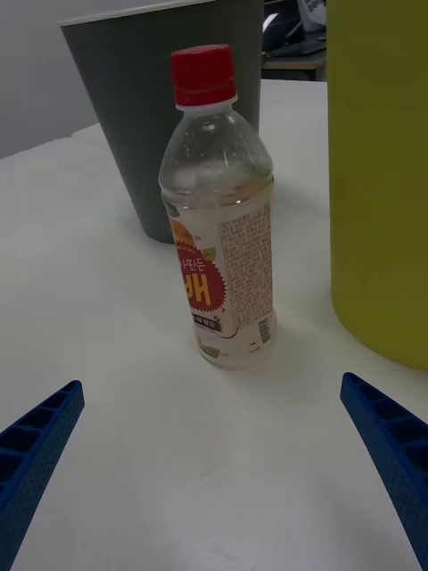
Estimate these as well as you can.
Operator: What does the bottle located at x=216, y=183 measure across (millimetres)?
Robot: For the bottle located at x=216, y=183, the width is 60 millimetres.
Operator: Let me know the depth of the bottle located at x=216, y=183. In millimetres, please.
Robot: From the viewpoint of this photo, the bottle located at x=216, y=183 is 182 millimetres away.
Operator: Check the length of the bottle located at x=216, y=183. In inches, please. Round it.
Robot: The longest side of the bottle located at x=216, y=183 is approximately 8 inches.
